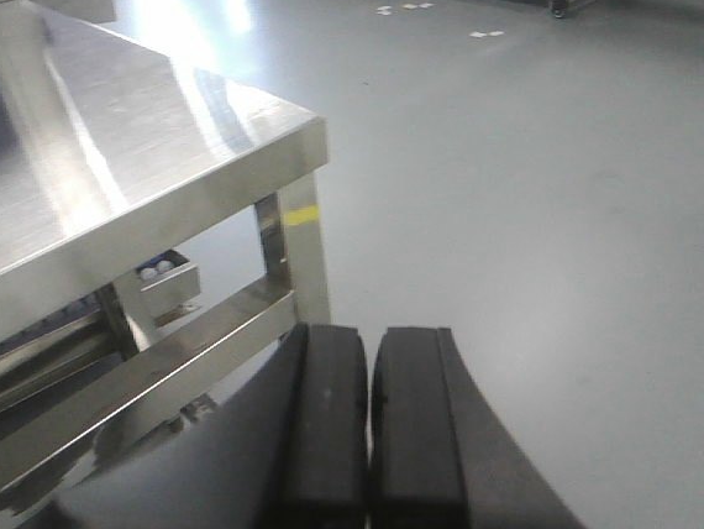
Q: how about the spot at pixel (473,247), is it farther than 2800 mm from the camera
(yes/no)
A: No
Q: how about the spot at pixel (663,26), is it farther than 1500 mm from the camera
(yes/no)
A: Yes
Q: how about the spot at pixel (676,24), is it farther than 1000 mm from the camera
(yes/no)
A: Yes
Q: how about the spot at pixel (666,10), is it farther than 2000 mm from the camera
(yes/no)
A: Yes
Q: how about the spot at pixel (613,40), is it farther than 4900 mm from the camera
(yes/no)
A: No
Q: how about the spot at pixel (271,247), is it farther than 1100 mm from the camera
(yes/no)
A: No
